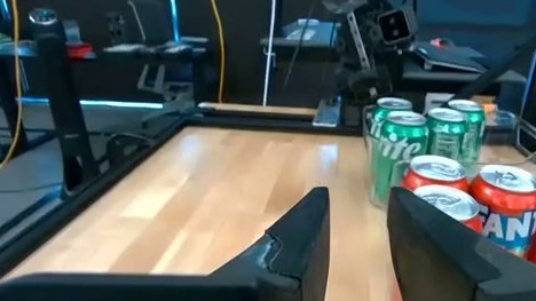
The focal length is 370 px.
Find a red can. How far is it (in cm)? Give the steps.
Location: (433, 169)
Edges: (407, 172), (464, 173)
Apparent span = sqrt((464 - 407)**2 + (173 - 172)**2) = 57 px
Physical span ~ 5.6 cm
Distance from the camera = focal length * physical span / apparent span = 370 * 5.6 / 57 = 36.4 cm
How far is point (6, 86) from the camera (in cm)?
277.7
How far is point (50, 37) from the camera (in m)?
2.035
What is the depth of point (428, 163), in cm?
38.3
